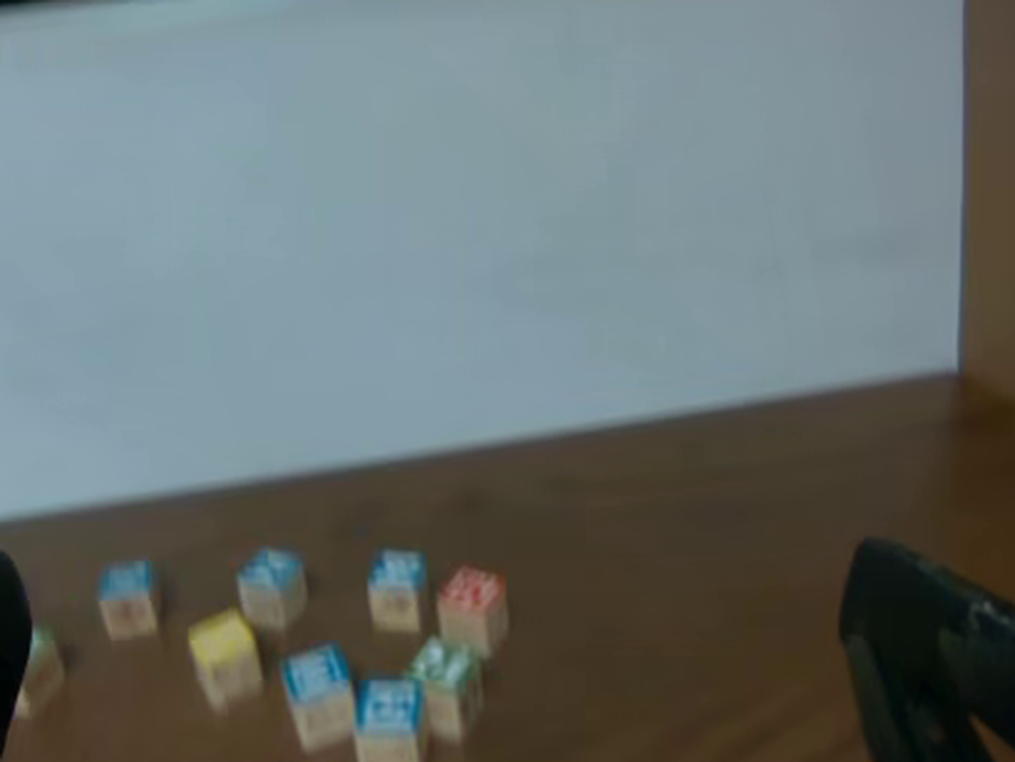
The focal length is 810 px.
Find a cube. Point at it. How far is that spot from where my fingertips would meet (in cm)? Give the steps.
Where the fingertips would meet: pixel (417, 624), depth: about 9.5 cm
Cube: pixel (219, 639), depth: about 43.9 cm
Ahead = object depth - fingertip depth = 43.9 - 9.5 = 34.4 cm
Right of the fingertips: about -10.9 cm
Down from the fingertips: about 13.5 cm
Distance = sqrt(ahead^2 + right^2 + down^2) = sqrt(34.4^2 + (-10.9)^2 + 13.5^2) = 38.5 cm
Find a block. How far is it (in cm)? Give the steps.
Location: (318, 691)
Edges: (292, 705), (352, 690)
Span in the image = sqrt((352 - 292)^2 + (705 - 690)^2) = 62 px
Physical span: about 3.0 cm
Distance = focal length * physical span / span in the image = 810 * 3.0 / 62 = 39.2 cm
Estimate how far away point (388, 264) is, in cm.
62.0
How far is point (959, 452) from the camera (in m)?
0.586
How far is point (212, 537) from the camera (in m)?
0.589
